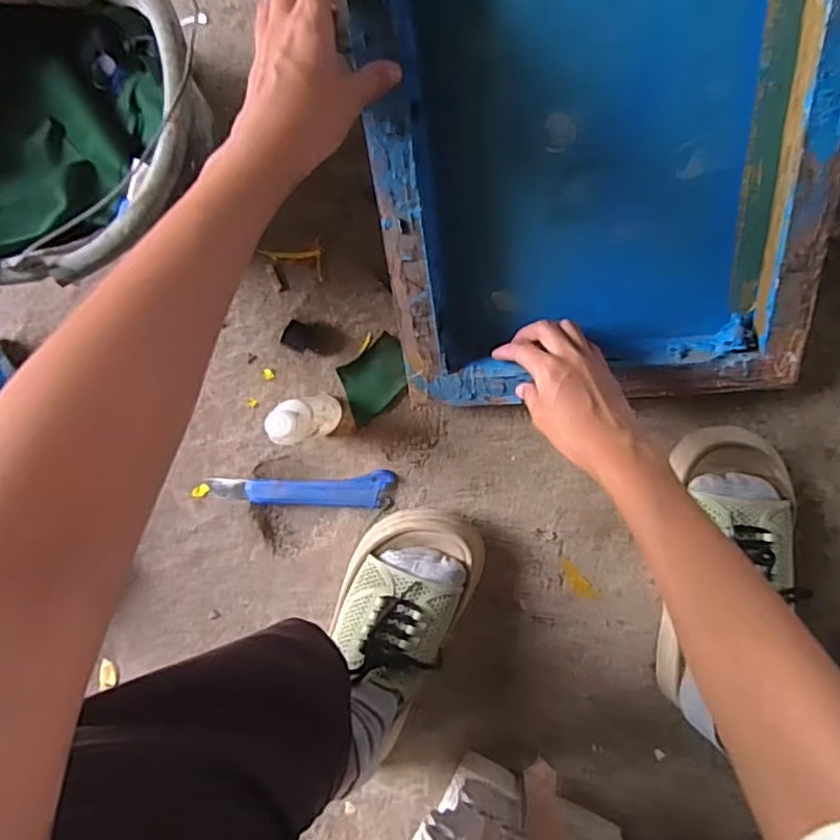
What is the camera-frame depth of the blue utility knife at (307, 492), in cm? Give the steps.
Edges: (194, 490), (395, 490)
Actual size across the line of sight: about 17.8 cm
Size in the image = 395 - 194 = 201 px
Focal length: about 630 px
Distance = focal length * actual size / size in the image = 630 * 17.8 / 201 = 55.8 cm
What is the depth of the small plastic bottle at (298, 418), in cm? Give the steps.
Edges: (263, 428), (343, 411)
Actual size across the line of sight: about 6.6 cm
Size in the image = sqrt((343 - 263)^2 + (428 - 411)^2) = 82 px
Distance = focal length * actual size / size in the image = 630 * 6.6 / 82 = 50.7 cm
